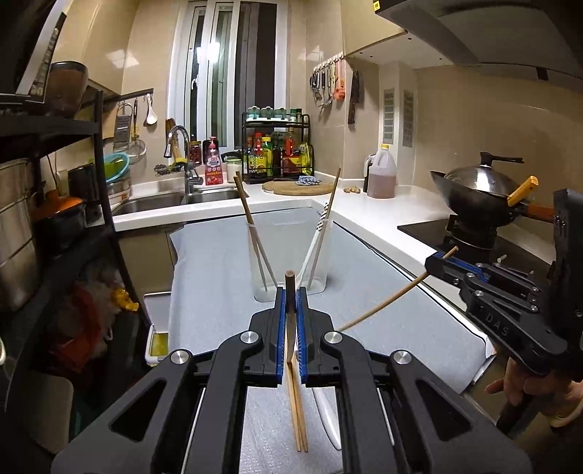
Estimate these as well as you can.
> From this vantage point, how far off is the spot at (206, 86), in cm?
Roughly 112.2 centimetres from the viewpoint.
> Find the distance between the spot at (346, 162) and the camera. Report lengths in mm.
It's roughly 1027 millimetres from the lens.
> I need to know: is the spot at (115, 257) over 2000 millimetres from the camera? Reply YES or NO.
NO
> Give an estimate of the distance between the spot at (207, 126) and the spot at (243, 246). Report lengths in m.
They're about 1.042 metres apart.
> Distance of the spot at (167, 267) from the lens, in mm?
About 800 millimetres from the camera.
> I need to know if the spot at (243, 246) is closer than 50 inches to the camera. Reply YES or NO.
YES
